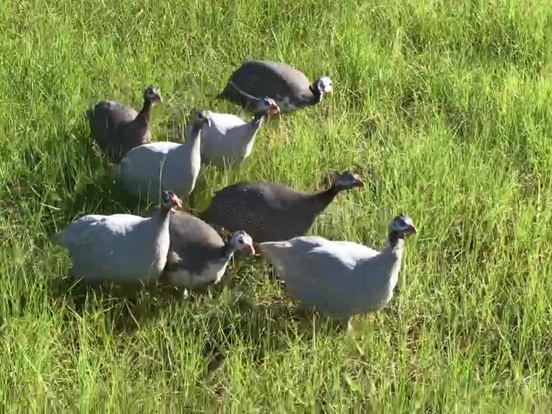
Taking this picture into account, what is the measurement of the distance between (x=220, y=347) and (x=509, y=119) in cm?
384

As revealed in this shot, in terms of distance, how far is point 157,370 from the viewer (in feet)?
18.3

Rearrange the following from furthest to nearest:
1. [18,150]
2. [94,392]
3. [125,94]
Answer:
[125,94]
[18,150]
[94,392]

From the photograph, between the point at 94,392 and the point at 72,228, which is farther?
the point at 72,228

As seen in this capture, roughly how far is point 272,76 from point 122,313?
140 inches

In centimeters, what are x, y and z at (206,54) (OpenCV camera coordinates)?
(-50, -110, 1049)

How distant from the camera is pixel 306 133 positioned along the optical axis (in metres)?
8.71

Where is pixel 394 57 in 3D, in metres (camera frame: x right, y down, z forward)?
(0.86, -1.09, 10.62)

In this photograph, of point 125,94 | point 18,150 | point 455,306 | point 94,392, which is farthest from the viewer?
point 125,94

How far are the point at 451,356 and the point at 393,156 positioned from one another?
2.71 m

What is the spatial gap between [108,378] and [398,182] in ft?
9.61

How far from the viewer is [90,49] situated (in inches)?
404

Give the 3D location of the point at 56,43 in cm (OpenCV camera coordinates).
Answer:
(-152, -113, 1005)

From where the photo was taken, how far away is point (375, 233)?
7264mm

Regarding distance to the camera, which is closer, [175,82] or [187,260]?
[187,260]

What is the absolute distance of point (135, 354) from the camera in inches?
231

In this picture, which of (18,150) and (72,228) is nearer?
(72,228)

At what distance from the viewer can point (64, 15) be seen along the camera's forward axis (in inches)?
445

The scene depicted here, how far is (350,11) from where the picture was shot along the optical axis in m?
11.7

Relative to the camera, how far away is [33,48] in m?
10.1

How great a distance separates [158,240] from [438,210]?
1.85 m

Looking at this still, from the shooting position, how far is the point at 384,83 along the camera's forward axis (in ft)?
33.0

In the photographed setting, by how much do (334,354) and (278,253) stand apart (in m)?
0.89
